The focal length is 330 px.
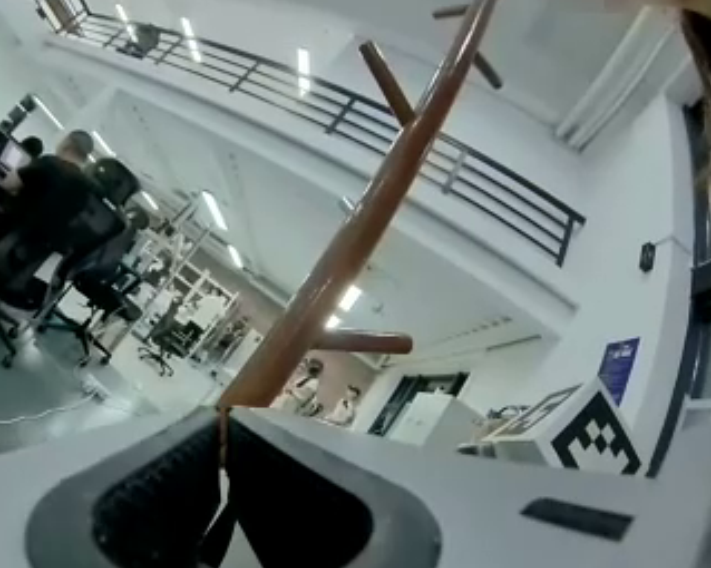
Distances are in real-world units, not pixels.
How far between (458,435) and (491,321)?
5.247 ft

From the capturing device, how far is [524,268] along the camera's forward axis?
3.063 meters

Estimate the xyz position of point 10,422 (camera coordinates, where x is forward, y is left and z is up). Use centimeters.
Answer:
(83.1, 128.4, -62.9)

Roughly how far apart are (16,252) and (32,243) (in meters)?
0.086

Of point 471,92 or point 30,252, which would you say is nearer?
point 30,252

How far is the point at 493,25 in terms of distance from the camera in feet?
12.929

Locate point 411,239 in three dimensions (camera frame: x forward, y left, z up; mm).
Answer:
(3156, -506, 392)

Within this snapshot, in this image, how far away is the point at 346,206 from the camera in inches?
126.00

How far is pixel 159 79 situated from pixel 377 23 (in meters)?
3.229

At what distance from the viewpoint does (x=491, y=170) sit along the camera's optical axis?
3637mm

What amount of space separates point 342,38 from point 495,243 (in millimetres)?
3713

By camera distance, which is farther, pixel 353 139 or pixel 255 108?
pixel 353 139

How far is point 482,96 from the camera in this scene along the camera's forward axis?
4.122 meters

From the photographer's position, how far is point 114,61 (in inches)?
122.71

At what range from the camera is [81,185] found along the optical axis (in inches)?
43.62

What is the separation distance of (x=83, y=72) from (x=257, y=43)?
2.890 m

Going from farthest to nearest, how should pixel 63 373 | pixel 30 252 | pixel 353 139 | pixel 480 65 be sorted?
pixel 353 139 > pixel 63 373 > pixel 30 252 > pixel 480 65

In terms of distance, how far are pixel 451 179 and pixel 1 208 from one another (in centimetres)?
365.9

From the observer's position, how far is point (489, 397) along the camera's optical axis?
11.752 ft

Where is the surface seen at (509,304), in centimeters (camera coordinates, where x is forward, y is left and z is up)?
(313.4, -136.6, -18.8)

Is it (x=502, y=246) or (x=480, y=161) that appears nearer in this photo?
(x=502, y=246)

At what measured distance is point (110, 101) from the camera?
3.180 meters

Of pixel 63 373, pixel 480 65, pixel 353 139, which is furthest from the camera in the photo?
pixel 353 139
